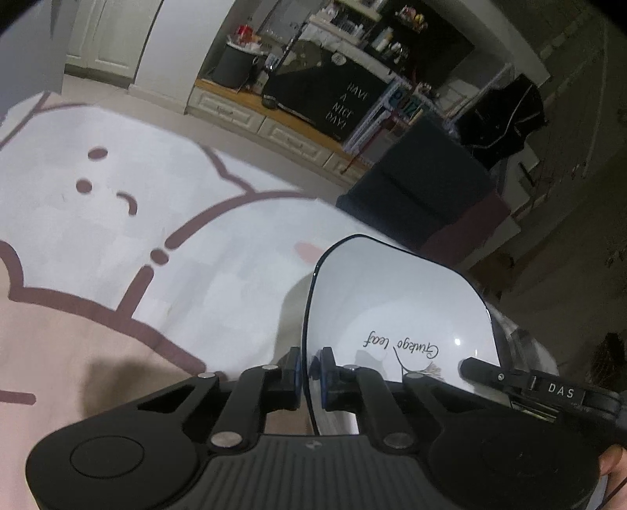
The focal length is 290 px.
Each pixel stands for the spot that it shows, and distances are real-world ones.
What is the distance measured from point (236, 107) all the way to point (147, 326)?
67.75 inches

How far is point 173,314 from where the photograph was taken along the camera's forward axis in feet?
0.57

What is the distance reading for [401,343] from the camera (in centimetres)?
20.7

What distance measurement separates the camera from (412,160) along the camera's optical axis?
83.9cm

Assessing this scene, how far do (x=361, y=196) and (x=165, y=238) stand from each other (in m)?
0.88

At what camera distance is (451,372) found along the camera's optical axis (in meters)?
0.21

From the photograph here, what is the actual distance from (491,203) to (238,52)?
5.943 feet

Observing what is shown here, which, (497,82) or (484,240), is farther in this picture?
(484,240)

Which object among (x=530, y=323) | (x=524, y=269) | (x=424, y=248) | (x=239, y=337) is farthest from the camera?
(x=524, y=269)

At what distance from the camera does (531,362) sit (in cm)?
39.4

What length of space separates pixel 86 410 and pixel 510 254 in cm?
341.1

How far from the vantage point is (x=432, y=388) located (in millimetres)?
85

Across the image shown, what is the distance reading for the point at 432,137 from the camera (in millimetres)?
763

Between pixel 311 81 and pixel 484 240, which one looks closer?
pixel 311 81

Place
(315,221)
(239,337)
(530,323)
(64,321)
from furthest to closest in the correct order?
(530,323), (315,221), (239,337), (64,321)

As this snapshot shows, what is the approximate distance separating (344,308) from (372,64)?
1681mm

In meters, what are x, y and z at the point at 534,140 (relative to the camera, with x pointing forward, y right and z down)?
(1.340, 1.468, -0.972)

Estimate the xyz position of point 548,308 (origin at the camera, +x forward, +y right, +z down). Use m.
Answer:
(2.084, 2.205, 0.195)

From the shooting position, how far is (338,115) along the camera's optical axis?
5.065ft

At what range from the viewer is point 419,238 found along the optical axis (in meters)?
1.08

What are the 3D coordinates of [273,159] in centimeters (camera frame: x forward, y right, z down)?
(164.6, -23.4, -77.3)

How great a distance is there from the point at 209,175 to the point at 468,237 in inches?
81.00

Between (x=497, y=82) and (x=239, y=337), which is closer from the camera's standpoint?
(x=239, y=337)
